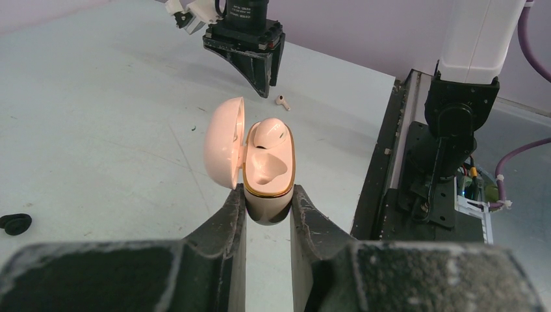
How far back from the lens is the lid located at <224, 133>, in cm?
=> 11.5 cm.
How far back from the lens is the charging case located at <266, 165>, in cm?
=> 12.4 cm.
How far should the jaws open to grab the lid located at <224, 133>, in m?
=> 0.016 m.
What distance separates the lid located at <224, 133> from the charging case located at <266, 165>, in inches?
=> 0.9 in.
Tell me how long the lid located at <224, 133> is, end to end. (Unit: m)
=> 0.039 m.
